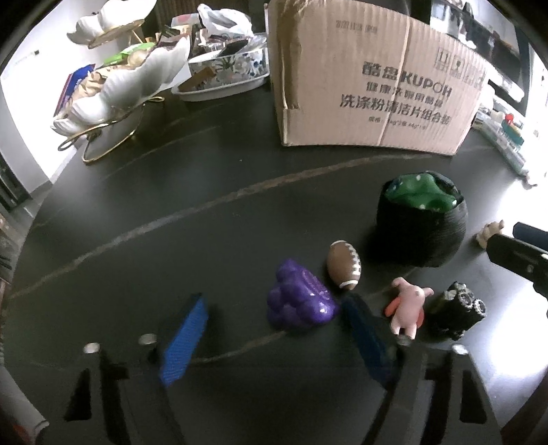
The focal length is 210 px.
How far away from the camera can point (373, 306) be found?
0.11 metres

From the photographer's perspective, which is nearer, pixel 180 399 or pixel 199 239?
pixel 180 399

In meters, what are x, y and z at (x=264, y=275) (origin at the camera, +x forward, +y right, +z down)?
(0.130, -0.006, 0.033)

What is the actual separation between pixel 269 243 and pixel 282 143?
0.357 ft

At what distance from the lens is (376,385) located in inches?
3.32

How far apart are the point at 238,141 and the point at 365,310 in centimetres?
20.1

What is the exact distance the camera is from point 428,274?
121 mm

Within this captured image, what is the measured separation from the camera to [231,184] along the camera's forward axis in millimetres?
180

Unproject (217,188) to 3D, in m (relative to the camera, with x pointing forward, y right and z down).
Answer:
(0.178, -0.048, -0.029)

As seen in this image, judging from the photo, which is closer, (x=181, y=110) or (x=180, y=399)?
(x=180, y=399)

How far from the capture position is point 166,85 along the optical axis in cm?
26.1

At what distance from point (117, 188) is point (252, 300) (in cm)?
20.6

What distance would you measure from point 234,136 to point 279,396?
242 mm

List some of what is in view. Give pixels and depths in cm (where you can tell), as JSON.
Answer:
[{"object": "small brown football", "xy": [343, 263], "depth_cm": 11.2}, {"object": "black woven pot", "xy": [422, 226], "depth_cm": 8.9}, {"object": "black toy car", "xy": [458, 310]}, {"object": "gold stand", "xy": [122, 88], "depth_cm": 17.7}, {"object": "purple grape toy", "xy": [298, 302], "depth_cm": 8.7}]

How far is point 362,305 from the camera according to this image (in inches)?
3.75

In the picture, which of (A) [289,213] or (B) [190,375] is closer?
(B) [190,375]

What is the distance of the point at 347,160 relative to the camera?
19.1 cm

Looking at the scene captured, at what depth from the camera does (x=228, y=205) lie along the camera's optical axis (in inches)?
6.53
